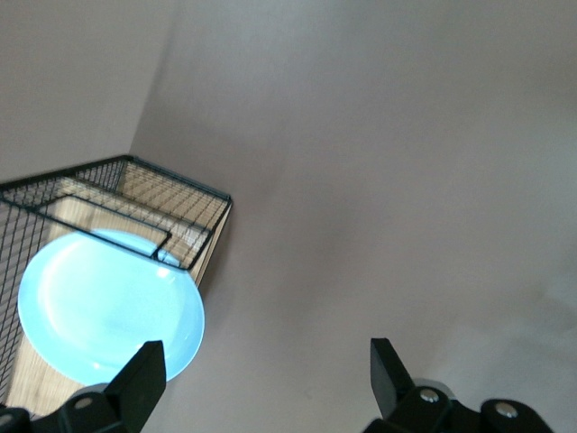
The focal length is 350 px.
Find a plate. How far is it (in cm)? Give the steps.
Position in the image: (95, 299)
Endpoints: (21, 285), (197, 351)
Size in pixels = √((197 − 21)² + (351 − 285)²) = 188 px
True size ≈ 17.9 cm
Distance from the camera = focal length × true size / size in pixels = 350 × 17.9 / 188 = 33.3 cm
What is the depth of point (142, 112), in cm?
45.9
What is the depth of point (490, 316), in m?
0.564
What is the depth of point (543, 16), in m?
0.442
